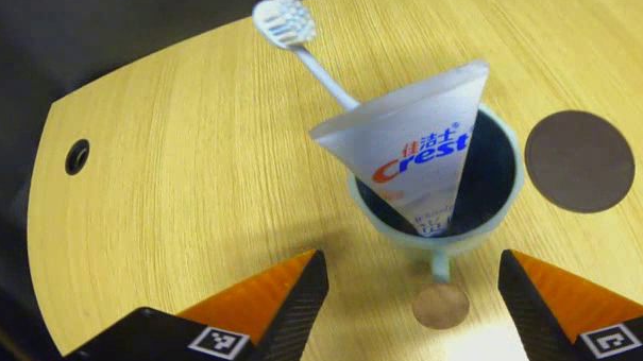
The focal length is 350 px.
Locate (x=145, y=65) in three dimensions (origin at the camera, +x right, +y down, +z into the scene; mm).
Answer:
(-274, -171, 435)

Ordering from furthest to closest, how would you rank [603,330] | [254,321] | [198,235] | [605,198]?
[198,235], [605,198], [254,321], [603,330]

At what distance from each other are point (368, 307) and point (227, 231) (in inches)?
5.45

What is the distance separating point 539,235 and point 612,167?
0.309 feet

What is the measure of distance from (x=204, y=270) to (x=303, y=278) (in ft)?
0.62

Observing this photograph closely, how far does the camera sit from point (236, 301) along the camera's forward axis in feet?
0.39

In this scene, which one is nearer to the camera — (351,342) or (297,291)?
(297,291)

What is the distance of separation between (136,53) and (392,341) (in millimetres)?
492

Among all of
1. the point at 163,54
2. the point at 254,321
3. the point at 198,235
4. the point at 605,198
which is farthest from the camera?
the point at 163,54

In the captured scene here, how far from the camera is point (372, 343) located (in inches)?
8.98

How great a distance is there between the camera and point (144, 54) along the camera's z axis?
1.368 feet

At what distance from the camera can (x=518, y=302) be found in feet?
0.37

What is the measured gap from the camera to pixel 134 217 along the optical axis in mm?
345

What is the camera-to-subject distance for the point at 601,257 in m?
0.19

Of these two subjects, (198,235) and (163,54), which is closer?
(198,235)

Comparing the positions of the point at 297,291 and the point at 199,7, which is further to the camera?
the point at 199,7

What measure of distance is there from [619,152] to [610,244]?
93 millimetres

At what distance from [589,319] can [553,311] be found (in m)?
0.01

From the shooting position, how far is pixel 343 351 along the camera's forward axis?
23.3 cm

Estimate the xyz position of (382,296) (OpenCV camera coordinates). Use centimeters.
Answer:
(3.9, 10.0, 23.8)

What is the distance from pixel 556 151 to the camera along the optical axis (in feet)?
0.74

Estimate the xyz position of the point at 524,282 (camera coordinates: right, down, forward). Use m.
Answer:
(0.072, 0.049, 0.109)

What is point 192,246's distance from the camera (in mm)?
305
